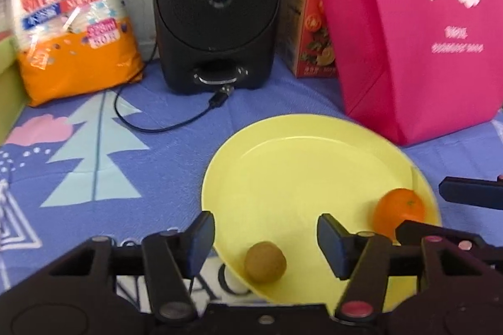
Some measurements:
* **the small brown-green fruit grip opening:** 26 millimetres
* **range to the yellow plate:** 267 millimetres
